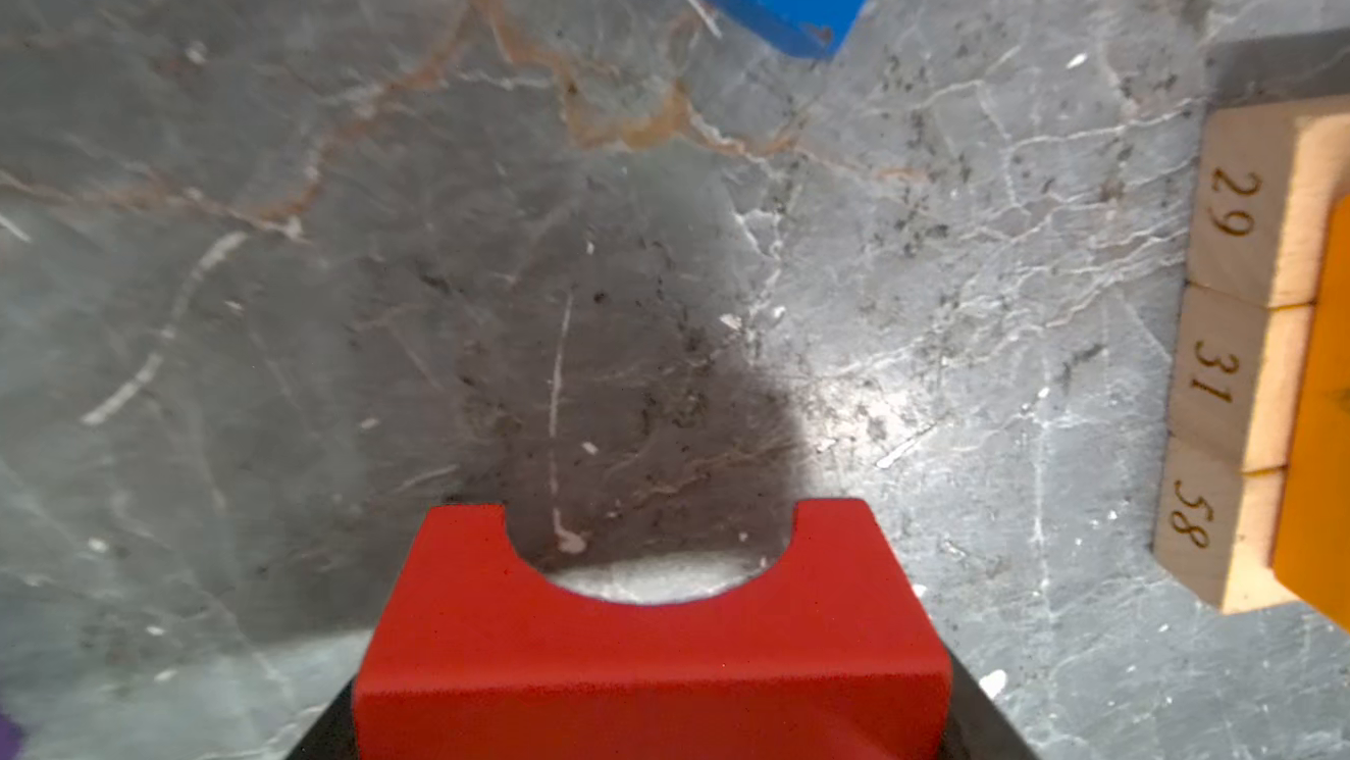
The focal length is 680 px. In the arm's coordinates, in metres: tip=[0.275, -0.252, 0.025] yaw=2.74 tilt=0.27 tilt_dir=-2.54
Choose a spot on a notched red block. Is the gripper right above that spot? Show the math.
Notched red block: at (651, 656)
Where the gripper would land: (653, 675)
Offset right in the image ≈ -0.004 m
Offset up in the image ≈ 0.021 m
Image right, in the arm's axes = (cos(yaw), sin(yaw)) = (cos(2.74), sin(2.74)) = (-0.920, 0.391)
Image up, in the arm's axes = (-sin(yaw), cos(yaw)) = (-0.391, -0.920)
Move = offset right × image right + offset up × image up = -0.004 × (-0.920, 0.391) + 0.021 × (-0.391, -0.920) = (-0.005, -0.021) m
Target = tip + move = (0.275, -0.252) + (-0.005, -0.021) = (0.270, -0.273) m
Distance to move = √((-0.005)² + (-0.021)²) = 0.022 m
Lined up (within 0.02 m)? 0.022 ≥ 0.02, so no
